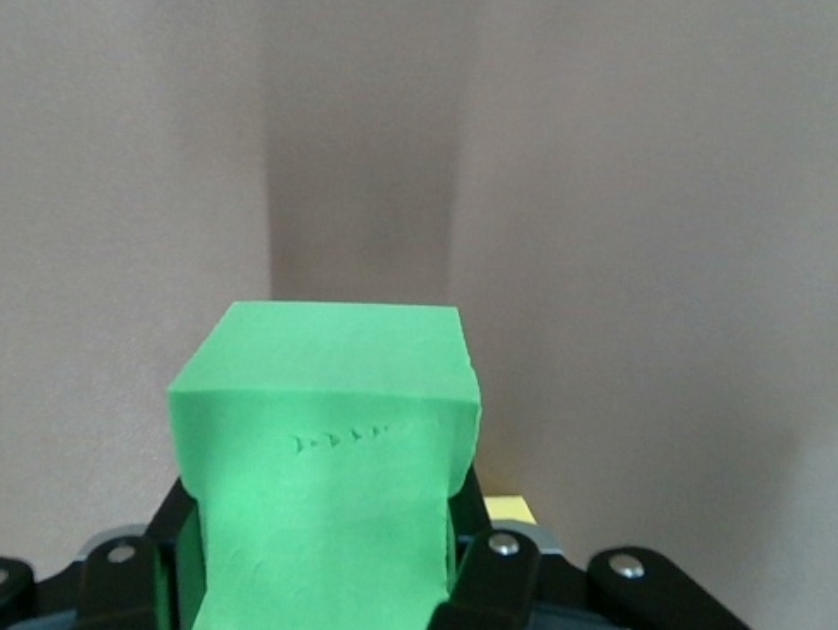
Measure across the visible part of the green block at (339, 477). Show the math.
Real span ≈ 5.6 cm
Edge pixels: (183, 477), (462, 477)
Span in the image = 462 - 183 = 279 px
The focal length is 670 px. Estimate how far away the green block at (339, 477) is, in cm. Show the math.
Distance from the camera = focal length · real span / span in the image = 670 · 5.6 / 279 = 13.4 cm
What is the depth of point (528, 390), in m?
0.265
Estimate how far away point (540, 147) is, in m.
0.237
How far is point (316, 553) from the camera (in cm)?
13.5
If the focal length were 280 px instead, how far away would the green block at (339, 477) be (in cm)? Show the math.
Distance from the camera = focal length · real span / span in the image = 280 · 5.6 / 279 = 5.6 cm
